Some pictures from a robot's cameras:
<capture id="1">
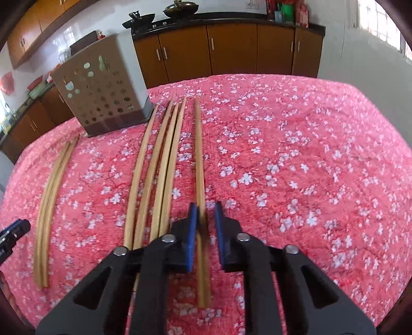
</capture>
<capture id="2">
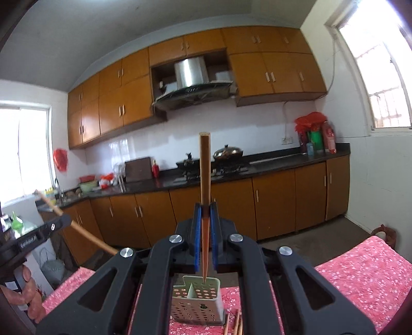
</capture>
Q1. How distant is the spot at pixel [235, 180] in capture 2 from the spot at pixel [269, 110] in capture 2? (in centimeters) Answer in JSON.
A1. {"estimate_cm": 106.3}

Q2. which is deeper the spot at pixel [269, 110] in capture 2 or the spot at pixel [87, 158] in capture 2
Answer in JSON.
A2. {"estimate": "spot at pixel [87, 158] in capture 2"}

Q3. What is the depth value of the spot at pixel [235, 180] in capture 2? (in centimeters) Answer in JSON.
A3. {"estimate_cm": 136.1}

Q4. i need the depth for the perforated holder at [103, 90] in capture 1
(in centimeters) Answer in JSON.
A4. {"estimate_cm": 16.6}

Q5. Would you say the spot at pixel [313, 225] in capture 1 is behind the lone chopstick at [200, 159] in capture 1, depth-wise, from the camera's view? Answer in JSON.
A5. {"estimate": false}

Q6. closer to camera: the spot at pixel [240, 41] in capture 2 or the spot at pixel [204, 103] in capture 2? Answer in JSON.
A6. {"estimate": "spot at pixel [240, 41] in capture 2"}

